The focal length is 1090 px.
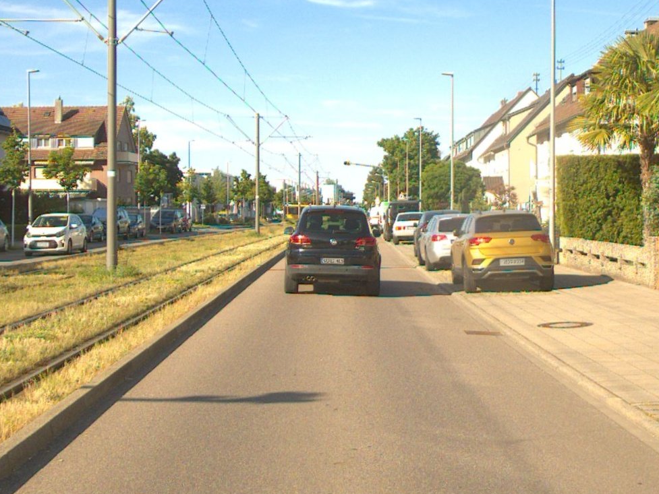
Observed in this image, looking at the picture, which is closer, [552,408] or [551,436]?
[551,436]

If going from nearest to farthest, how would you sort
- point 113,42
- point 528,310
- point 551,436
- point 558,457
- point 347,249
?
point 558,457
point 551,436
point 528,310
point 347,249
point 113,42

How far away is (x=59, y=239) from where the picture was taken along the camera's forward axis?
3951 centimetres

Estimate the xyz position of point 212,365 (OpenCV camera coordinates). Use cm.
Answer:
(-117, 112, 1092)

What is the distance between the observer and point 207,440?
7372 mm

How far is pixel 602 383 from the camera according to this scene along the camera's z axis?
10218 millimetres

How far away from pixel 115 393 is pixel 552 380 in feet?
13.5

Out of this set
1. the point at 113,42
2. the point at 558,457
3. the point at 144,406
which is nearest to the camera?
the point at 558,457

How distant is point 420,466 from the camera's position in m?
6.77

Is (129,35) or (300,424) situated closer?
(300,424)

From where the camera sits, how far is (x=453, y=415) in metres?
8.51

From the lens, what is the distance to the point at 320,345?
1281cm

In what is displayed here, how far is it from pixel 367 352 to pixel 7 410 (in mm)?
5218

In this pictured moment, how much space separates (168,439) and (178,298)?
38.1ft

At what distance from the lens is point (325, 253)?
1992 centimetres

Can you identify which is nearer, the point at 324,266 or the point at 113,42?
the point at 324,266

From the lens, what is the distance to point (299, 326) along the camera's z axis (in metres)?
14.8

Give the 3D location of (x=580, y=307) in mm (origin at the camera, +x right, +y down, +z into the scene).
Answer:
(4005, 923, 17342)

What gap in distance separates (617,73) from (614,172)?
10.9ft

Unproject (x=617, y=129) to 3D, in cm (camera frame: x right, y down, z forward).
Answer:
(692, -268, 2596)

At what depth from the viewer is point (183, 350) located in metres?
12.2

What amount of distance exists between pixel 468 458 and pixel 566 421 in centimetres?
159

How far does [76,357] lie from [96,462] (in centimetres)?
437
